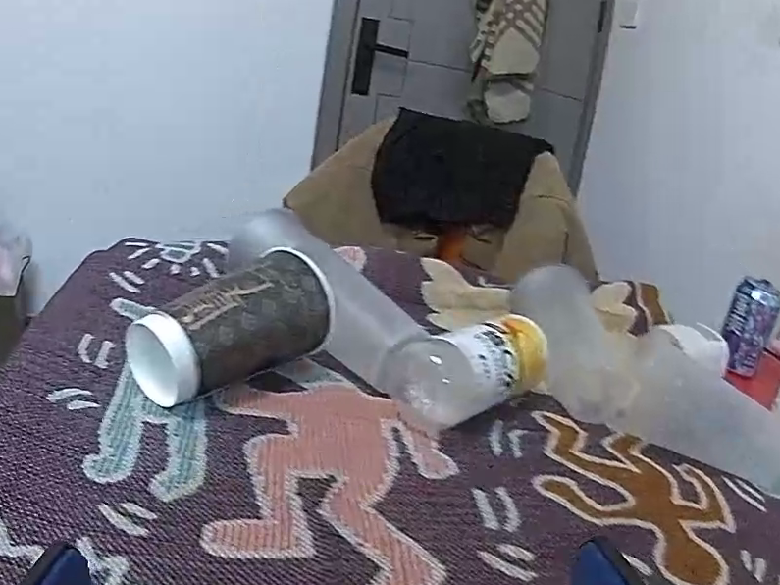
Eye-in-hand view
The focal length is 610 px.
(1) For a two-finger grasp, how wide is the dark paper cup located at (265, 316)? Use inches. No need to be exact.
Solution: 3 in
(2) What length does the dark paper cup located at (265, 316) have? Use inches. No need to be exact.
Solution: 6 in
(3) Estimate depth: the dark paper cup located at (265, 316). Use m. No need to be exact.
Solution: 0.41 m
